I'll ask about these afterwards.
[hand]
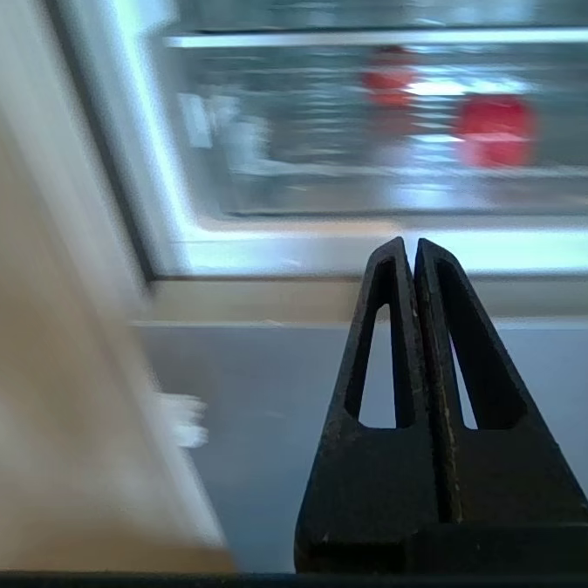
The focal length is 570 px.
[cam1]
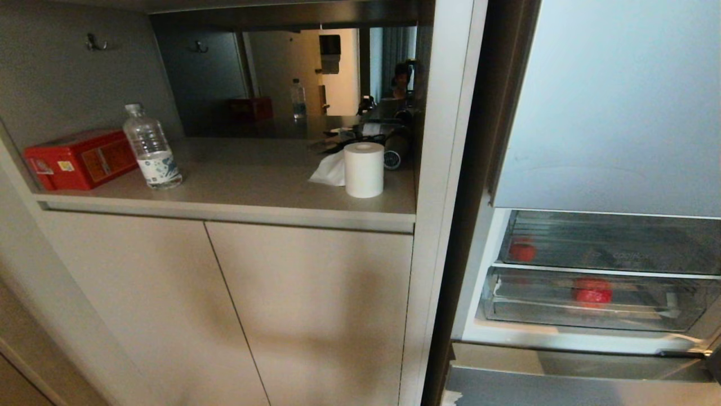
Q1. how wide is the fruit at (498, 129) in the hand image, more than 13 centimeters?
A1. no

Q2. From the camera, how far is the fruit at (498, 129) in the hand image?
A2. 50.7 centimeters, roughly.

